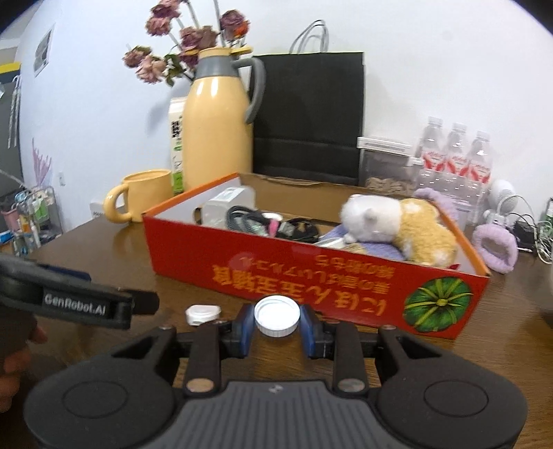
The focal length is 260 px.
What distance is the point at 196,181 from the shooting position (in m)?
0.447

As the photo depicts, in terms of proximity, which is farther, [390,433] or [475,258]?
[475,258]

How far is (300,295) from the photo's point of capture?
215 mm

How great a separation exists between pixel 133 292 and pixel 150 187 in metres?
0.295

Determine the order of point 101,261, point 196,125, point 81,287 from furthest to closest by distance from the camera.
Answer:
point 196,125, point 101,261, point 81,287

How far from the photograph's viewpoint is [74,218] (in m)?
1.214

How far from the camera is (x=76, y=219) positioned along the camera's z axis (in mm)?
1208

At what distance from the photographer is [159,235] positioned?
0.239m

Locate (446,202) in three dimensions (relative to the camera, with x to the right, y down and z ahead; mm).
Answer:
(283, -78, 357)

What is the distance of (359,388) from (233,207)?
237 millimetres

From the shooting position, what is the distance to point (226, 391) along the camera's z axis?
2.11 inches

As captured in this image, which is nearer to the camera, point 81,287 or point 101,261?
point 81,287

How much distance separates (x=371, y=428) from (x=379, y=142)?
1.507 ft

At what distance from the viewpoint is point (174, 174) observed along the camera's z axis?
56.7 centimetres

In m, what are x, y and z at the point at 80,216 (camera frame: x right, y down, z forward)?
(-1.150, -0.193, 1.170)

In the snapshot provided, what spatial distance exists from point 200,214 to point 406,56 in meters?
0.577

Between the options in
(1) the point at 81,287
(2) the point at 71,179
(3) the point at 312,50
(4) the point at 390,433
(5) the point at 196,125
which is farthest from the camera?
(2) the point at 71,179

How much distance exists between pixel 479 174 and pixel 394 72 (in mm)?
303

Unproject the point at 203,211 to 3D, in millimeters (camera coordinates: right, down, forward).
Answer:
(-91, -46, 305)

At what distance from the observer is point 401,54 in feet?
1.372

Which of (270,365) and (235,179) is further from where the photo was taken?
(235,179)

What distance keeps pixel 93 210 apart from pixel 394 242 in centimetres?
136.6

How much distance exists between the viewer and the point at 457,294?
16.6cm
